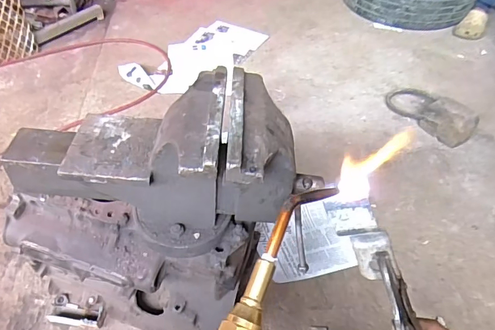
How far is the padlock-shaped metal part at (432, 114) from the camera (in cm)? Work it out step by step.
Endpoints: (392, 91), (468, 140)
Real size ~ 29.9 cm
Size in the image = sqrt((468 - 392)**2 + (140 - 91)**2) = 90 px
Focal length ~ 390 px
Distance from the camera = focal length * real size / size in the image = 390 * 29.9 / 90 = 129.6 cm
